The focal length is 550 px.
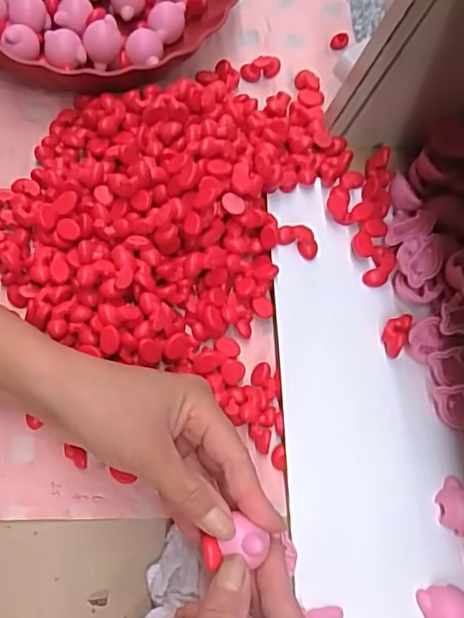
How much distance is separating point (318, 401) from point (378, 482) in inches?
2.55

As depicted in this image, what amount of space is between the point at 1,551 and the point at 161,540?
0.10 m

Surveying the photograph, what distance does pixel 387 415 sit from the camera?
0.40 metres

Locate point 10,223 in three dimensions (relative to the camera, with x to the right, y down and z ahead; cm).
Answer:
(-15.6, -5.9, 36.8)

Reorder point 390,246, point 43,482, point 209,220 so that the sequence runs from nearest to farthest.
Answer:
point 43,482 → point 209,220 → point 390,246

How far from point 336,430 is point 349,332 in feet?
0.23

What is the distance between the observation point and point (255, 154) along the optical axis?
1.316ft

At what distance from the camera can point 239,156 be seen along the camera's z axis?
403mm

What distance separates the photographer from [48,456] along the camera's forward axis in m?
0.33

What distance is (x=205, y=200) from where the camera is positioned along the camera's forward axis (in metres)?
0.36

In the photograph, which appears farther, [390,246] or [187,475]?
[390,246]

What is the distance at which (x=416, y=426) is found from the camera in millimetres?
395

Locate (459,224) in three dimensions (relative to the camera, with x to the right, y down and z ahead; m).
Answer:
(0.151, -0.056, 0.435)

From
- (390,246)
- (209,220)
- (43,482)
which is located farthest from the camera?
(390,246)

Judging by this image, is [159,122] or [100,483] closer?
[100,483]

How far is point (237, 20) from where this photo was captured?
489 mm

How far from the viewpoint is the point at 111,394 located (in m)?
0.27

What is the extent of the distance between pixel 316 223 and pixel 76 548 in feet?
0.90

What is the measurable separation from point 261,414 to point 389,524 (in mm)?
109

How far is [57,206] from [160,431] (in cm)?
17.7

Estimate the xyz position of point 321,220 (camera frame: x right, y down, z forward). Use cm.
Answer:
(5.7, -6.1, 42.1)

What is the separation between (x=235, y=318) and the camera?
379mm

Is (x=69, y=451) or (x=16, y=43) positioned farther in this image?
(x=16, y=43)
